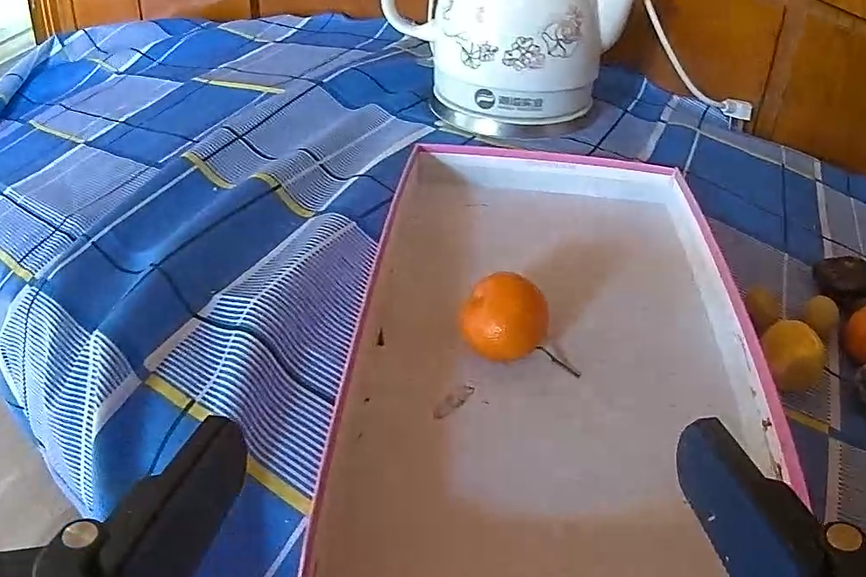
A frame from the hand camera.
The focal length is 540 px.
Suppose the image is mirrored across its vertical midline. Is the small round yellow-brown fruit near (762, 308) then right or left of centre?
Left.
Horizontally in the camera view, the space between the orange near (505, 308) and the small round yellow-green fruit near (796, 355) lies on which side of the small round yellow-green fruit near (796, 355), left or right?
Left.
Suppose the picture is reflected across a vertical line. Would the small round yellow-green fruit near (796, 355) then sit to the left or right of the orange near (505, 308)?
Left.
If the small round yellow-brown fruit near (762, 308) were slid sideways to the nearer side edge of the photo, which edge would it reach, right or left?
Right.
